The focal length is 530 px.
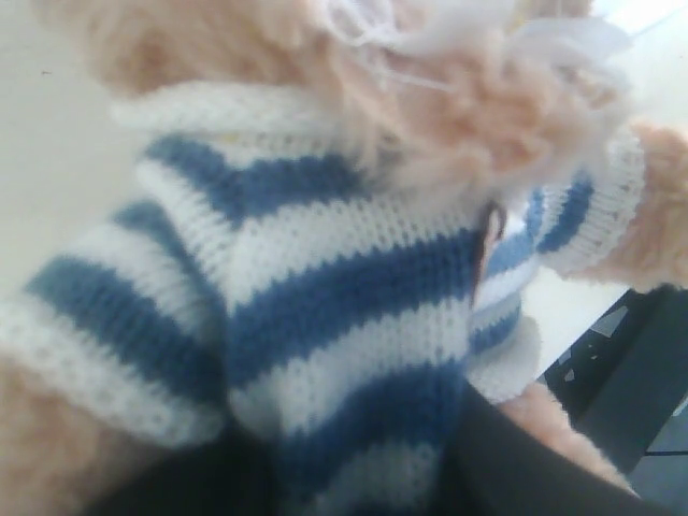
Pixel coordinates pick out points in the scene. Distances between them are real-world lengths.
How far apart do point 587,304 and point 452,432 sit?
1.238 feet

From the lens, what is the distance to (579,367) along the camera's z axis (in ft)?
1.601

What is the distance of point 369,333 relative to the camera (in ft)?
0.271

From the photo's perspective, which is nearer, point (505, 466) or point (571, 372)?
point (505, 466)

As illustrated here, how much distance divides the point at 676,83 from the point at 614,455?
13.02 inches

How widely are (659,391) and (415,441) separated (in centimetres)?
51.8

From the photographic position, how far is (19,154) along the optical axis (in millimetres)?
217

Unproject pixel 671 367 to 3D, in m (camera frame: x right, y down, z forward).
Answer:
(0.302, 0.122, 0.490)

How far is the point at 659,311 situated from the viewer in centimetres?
46.6

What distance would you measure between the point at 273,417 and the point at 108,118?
0.633 ft

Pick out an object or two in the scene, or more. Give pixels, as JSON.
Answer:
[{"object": "teddy bear", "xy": [344, 302]}]

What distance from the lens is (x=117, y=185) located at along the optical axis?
9.28 inches

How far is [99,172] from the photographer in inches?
9.12

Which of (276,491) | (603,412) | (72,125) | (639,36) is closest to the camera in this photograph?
(276,491)

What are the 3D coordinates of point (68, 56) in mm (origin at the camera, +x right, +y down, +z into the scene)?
(-113, -74, 222)

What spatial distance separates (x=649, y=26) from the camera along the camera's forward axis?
15.81 inches

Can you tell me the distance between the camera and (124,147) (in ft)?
0.772

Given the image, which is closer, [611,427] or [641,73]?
[641,73]
